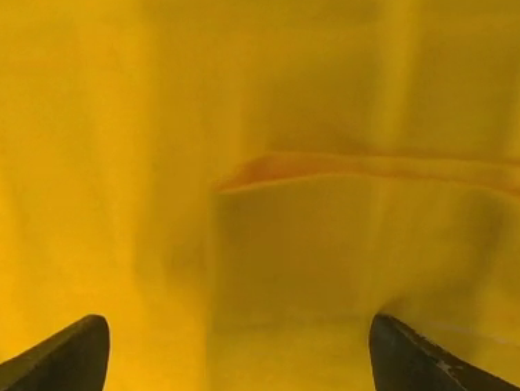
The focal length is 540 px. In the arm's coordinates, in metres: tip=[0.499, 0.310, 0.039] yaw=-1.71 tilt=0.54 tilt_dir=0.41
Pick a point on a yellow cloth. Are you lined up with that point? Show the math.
Yellow cloth: pixel (293, 94)
Going straight down, the gripper lands at: (244, 311)
Offset right in the image ~ 0.011 m
Offset up in the image ~ 0.061 m
Image right, in the arm's axes = (cos(yaw), sin(yaw)) = (cos(-1.71), sin(-1.71)) = (-0.139, -0.990)
Image up, in the arm's axes = (-sin(yaw), cos(yaw)) = (0.990, -0.139)
Move = offset right * image right + offset up * image up = 0.011 * (-0.139, -0.990) + 0.061 * (0.990, -0.139) = (0.059, -0.019) m
Goal = tip + move = (0.499, 0.310) + (0.059, -0.019) = (0.558, 0.291) m
Distance to move = sqrt(0.059**2 + (-0.019)**2) = 0.062 m
Lined up (within 0.02 m)? 0.062 >= 0.02, so no
